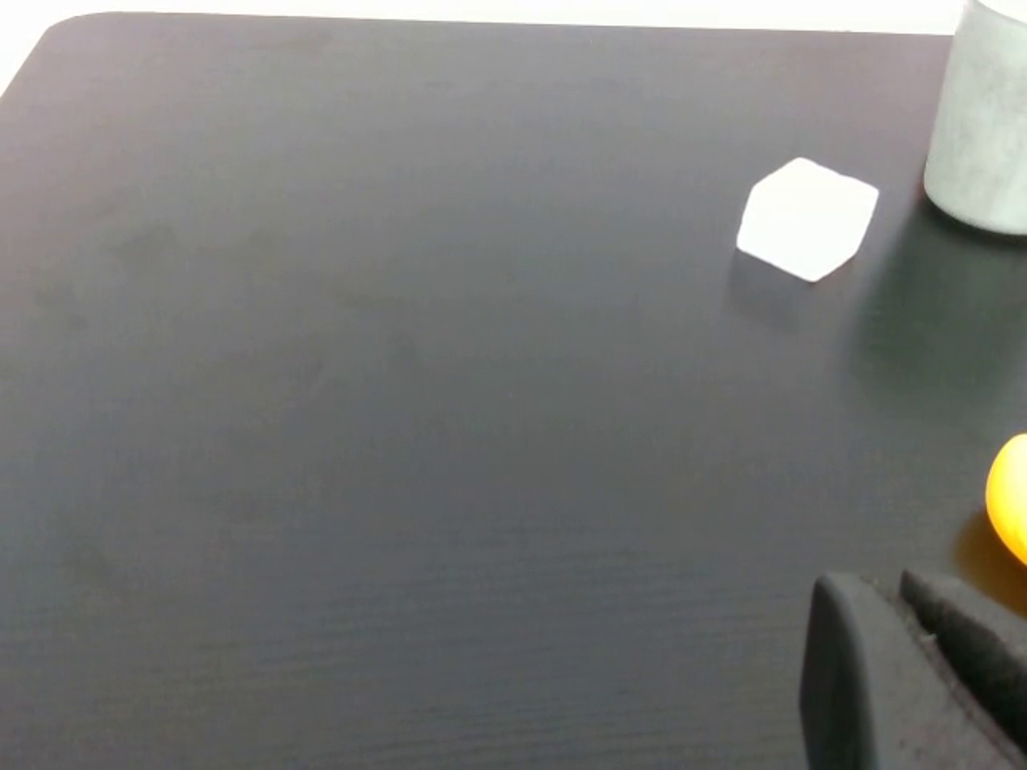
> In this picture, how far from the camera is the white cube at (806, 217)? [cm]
Roughly 36.1cm.
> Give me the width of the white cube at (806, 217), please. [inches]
Roughly 1.9in.
